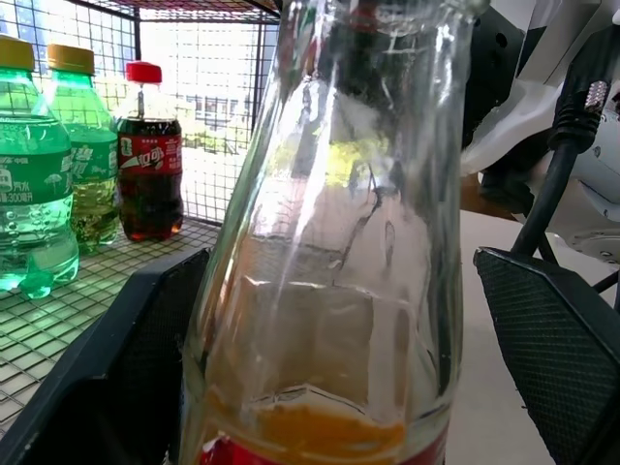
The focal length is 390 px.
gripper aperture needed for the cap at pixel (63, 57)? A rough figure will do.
Around 0.02 metres
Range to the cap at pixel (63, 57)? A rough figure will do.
Around 0.27 metres
